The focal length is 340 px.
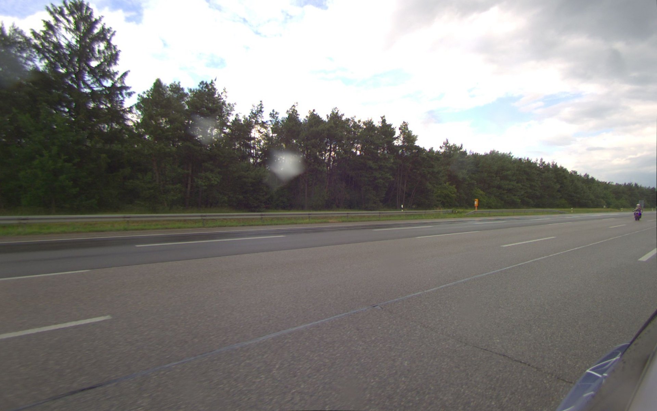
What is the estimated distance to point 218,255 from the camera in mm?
9288

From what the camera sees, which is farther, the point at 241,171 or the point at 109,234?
the point at 241,171

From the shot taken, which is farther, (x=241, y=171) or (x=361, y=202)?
(x=361, y=202)

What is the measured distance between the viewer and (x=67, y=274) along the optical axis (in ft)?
22.3

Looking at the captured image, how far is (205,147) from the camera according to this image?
106 ft

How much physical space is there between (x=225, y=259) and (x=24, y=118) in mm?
23237

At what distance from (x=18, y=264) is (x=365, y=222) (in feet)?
64.7

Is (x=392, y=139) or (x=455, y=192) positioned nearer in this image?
(x=392, y=139)

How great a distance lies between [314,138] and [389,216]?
522 inches

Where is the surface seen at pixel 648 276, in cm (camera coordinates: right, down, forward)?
(673, 149, 705)

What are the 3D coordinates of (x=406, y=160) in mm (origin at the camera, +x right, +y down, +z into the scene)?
(13523, -6492, 55571)

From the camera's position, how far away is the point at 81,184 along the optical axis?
2443cm

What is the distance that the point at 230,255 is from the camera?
922 centimetres

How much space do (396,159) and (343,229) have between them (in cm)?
3581

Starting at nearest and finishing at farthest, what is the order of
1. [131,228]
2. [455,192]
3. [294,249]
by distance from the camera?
[294,249], [131,228], [455,192]

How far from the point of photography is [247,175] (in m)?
32.9

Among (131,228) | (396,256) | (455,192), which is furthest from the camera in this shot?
(455,192)

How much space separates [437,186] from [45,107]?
48.6 metres

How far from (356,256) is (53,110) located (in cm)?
2546

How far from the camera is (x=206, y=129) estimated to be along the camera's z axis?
102 feet

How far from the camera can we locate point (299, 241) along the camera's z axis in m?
12.7

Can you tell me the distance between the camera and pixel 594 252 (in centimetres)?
1018

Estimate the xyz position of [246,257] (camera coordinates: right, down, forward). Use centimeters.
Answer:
(-205, 142, 896)
